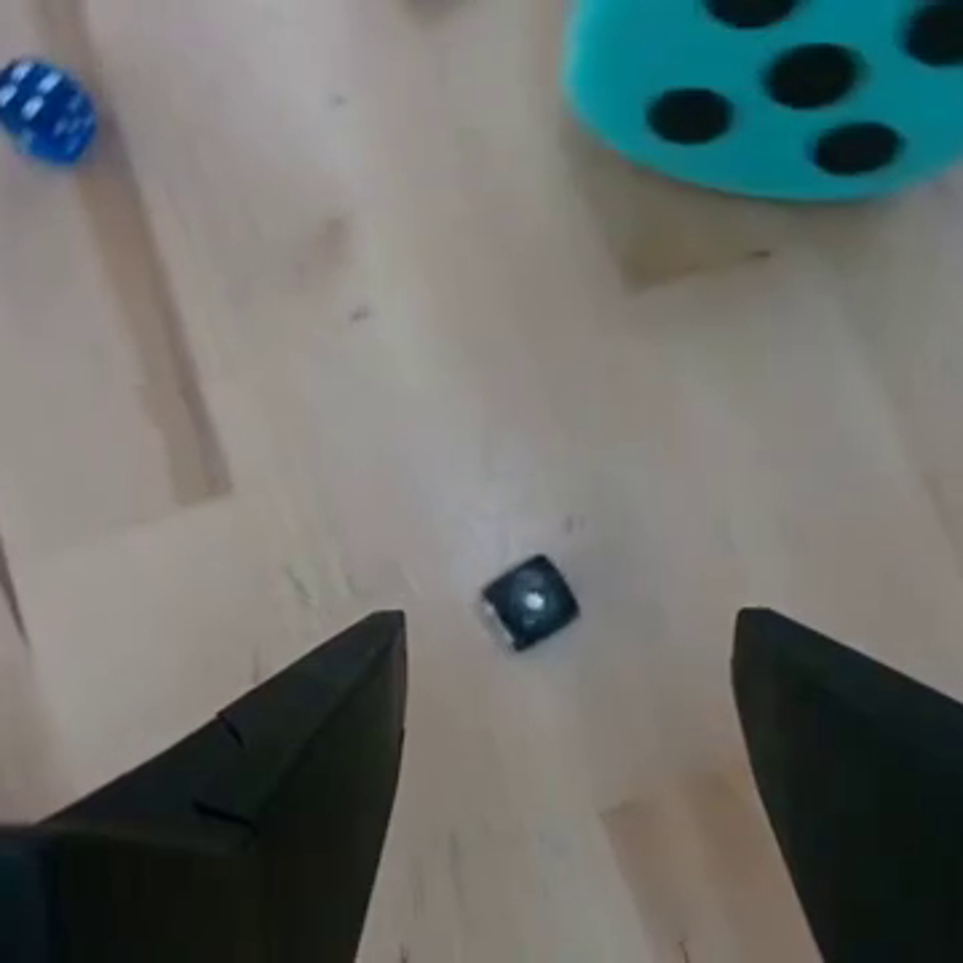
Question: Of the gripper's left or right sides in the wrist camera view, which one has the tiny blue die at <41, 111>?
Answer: left

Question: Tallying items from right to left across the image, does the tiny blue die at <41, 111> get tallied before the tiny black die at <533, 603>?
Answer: no

